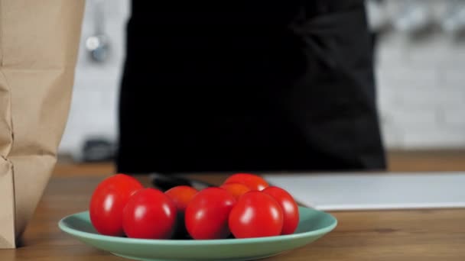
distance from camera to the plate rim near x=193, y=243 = 26.6 inches
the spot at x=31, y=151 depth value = 32.0 inches
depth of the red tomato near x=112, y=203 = 30.2 inches
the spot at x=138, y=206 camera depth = 28.7 inches
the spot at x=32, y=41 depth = 31.5 inches
